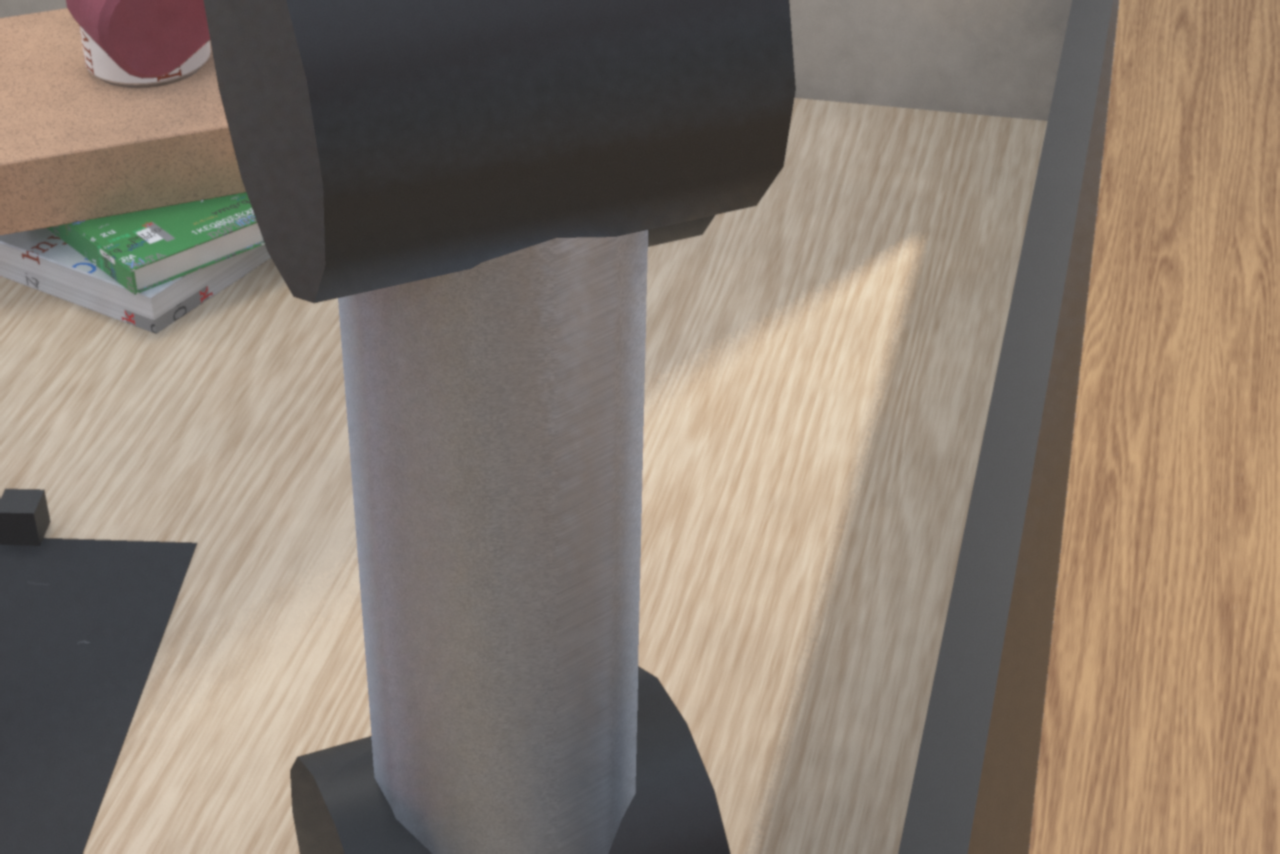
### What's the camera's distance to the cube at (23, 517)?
1.04 m

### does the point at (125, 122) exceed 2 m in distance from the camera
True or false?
false

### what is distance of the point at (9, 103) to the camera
1.24 m

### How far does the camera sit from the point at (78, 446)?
1.11 m

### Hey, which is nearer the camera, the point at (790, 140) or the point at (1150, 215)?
the point at (790, 140)

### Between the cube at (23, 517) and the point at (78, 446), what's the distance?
0.08 m

